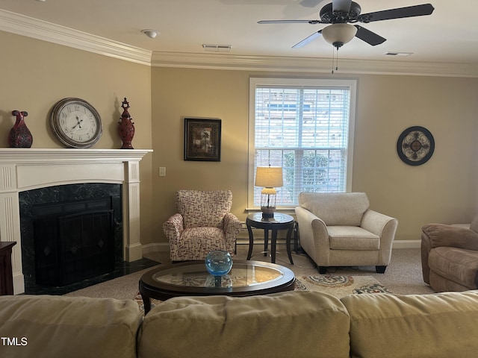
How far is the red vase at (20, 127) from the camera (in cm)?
316.4
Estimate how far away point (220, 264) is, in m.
2.588
